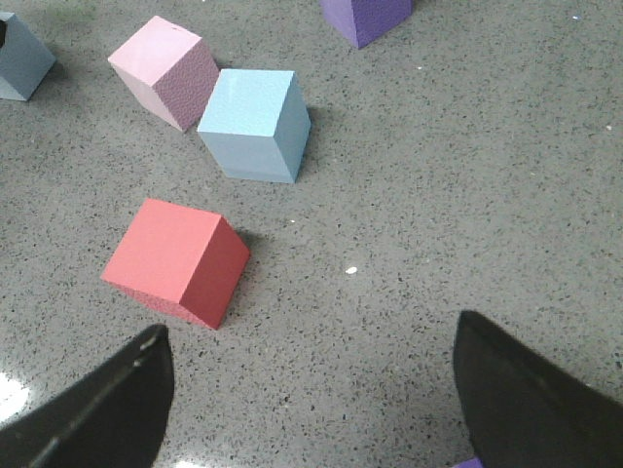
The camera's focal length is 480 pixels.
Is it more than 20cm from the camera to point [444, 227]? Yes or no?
Yes
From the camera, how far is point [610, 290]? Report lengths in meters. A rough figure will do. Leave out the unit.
0.30
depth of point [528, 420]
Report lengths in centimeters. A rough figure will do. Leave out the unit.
8
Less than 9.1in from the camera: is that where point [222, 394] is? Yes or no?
No
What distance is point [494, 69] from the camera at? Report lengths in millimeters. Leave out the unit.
394
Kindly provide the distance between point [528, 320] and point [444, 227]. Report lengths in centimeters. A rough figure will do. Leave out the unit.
8
